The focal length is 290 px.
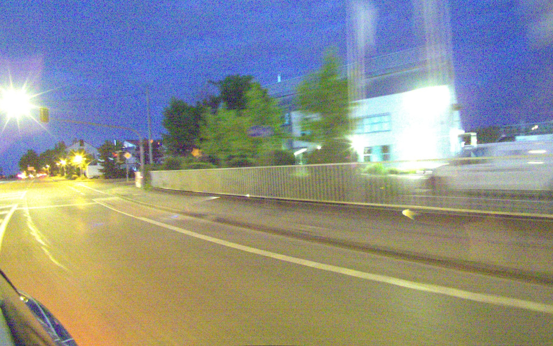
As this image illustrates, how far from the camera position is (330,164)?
8932 mm

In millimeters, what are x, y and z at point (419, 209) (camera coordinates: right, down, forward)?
(4044, 1000, 7870)

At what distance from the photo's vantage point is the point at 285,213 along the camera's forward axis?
929 cm

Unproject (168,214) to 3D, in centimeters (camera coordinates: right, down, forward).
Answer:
(-415, 164, 1145)

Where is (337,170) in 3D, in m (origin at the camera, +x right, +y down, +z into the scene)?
(2.00, -0.04, 8.82)

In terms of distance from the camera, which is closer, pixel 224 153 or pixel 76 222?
pixel 76 222

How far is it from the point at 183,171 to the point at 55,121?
39.3 feet

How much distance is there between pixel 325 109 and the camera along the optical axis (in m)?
10.9

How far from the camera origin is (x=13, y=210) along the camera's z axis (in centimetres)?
1364

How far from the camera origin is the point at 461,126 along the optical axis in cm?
3414

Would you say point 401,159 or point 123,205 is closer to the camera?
point 401,159

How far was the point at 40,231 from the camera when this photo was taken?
320 inches

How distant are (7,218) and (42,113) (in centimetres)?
1229

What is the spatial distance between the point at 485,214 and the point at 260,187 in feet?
26.8

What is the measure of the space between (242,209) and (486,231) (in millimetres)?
7275

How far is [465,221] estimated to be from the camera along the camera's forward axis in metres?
6.38

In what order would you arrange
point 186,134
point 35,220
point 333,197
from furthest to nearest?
1. point 186,134
2. point 35,220
3. point 333,197

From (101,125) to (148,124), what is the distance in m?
10.1

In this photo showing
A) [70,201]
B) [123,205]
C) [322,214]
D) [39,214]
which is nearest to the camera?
[322,214]

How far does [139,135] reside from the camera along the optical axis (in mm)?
24626

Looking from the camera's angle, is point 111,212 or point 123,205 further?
point 123,205

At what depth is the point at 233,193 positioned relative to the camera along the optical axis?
13.1 m

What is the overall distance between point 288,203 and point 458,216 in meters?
5.18
